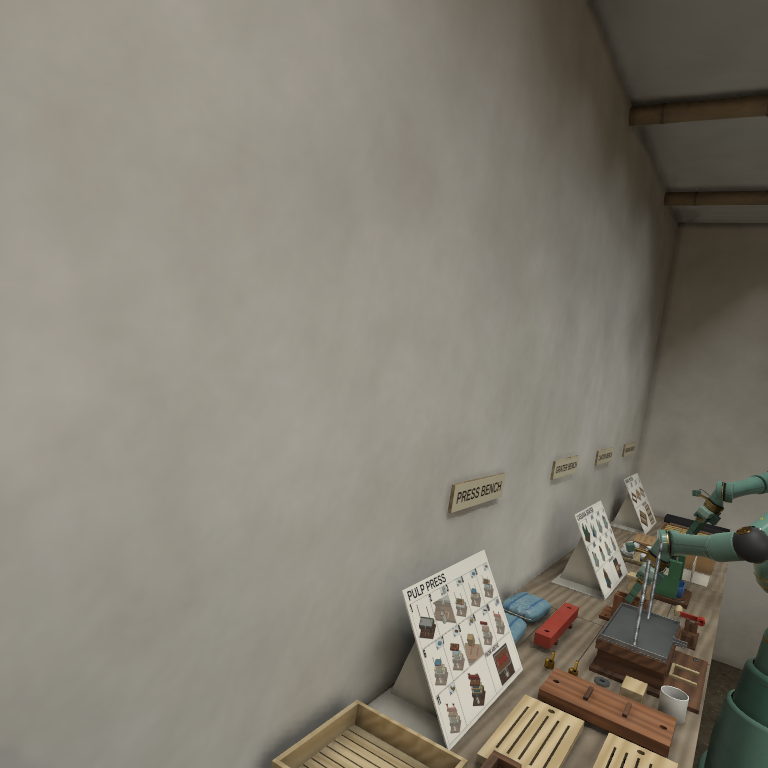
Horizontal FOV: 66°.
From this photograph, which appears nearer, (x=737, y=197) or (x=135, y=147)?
(x=135, y=147)

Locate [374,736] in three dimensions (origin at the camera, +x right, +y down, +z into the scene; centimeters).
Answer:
(-1.8, 66.2, 110.2)

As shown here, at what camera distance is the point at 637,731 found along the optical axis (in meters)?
1.214

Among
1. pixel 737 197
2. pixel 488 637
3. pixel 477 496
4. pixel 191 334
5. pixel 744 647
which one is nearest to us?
pixel 191 334

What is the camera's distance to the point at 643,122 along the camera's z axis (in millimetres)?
2273

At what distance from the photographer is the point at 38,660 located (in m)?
0.618

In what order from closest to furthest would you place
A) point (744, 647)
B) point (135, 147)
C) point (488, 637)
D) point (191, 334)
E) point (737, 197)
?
point (135, 147)
point (191, 334)
point (488, 637)
point (737, 197)
point (744, 647)

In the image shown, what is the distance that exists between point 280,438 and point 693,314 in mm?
3483

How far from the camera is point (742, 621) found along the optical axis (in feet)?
11.250

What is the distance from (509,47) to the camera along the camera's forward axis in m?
1.322

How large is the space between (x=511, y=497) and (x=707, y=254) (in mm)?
2656

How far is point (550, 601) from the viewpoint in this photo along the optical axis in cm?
195.7

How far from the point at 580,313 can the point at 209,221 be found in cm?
171.0

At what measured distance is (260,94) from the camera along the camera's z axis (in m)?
0.748

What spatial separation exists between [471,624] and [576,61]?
1567 mm

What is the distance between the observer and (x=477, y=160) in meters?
1.277

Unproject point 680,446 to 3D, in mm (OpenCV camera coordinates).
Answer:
(1839, 388, 3641)

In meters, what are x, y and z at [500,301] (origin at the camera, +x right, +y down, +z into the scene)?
(0.299, -0.212, 1.505)

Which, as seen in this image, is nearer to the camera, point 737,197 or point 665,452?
point 737,197

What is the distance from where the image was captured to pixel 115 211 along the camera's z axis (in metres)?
0.612

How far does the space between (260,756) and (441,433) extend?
707 millimetres

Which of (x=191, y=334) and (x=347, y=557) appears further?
(x=347, y=557)

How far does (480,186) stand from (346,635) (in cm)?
98.4
